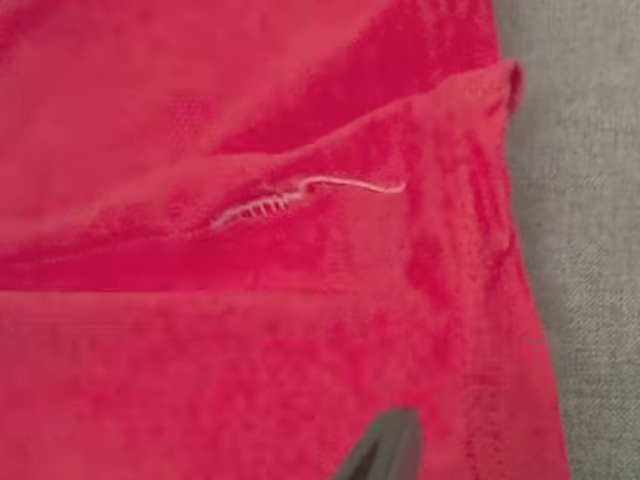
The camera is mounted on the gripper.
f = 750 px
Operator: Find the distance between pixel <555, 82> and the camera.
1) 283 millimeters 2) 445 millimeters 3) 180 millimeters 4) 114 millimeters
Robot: 3
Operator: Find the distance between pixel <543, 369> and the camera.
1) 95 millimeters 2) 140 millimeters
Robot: 2
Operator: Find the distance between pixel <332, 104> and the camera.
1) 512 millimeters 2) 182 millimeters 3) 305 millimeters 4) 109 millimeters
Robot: 2
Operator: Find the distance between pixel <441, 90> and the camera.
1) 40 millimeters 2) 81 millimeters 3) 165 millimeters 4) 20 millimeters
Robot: 3
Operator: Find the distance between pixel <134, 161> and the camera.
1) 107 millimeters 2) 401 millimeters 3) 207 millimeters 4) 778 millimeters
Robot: 3
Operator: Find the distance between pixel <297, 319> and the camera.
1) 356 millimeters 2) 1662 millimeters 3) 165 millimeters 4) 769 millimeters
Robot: 3
